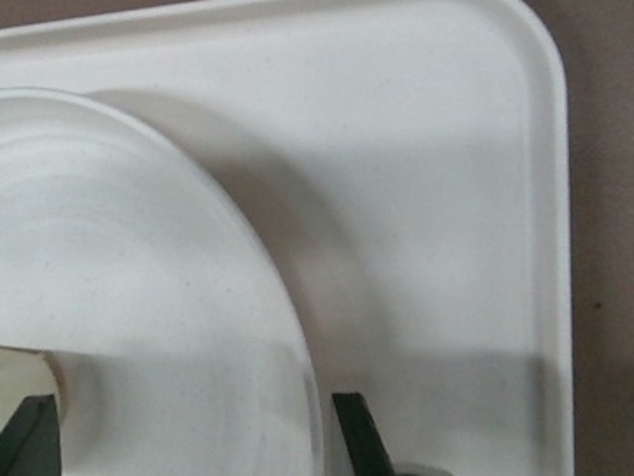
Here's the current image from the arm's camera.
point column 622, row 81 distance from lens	17.6 cm
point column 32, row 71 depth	22.6 cm
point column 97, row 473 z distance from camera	23.3 cm
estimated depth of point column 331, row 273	20.1 cm
